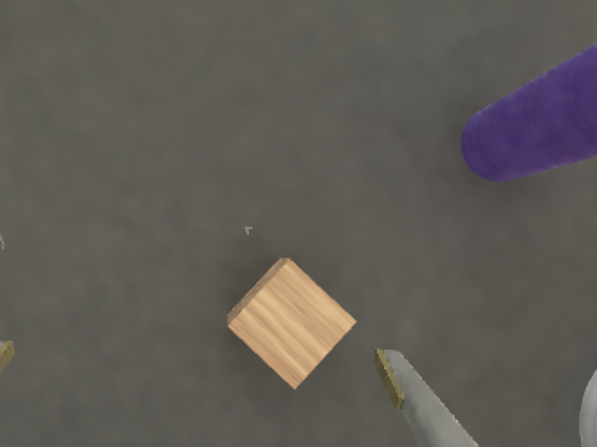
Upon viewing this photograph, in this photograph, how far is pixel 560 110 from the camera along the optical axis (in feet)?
0.431

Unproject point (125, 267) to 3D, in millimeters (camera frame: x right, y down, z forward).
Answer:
(-63, 16, 156)

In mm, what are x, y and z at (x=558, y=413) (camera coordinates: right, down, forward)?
(90, 69, 178)

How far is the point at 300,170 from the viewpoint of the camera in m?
0.169

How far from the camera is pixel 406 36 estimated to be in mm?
180

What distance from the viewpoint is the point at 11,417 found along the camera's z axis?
0.146 meters

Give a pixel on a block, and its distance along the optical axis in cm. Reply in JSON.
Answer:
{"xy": [289, 321], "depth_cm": 13.7}

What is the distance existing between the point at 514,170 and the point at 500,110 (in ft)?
0.067

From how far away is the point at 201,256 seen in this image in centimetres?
16.1

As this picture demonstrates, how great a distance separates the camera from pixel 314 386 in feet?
0.538

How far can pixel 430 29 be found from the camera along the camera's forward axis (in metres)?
0.182

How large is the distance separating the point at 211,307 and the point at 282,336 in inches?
1.39

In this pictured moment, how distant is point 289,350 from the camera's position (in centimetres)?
13.6
